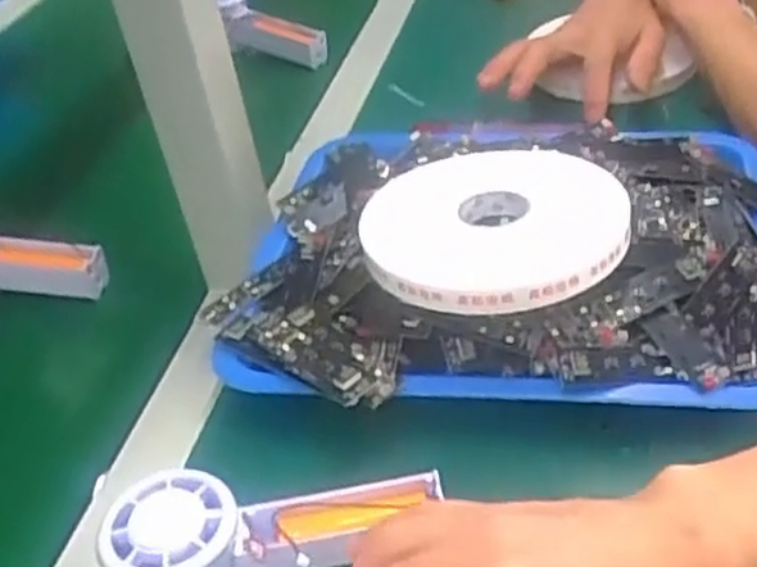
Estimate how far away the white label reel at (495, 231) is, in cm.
50.2
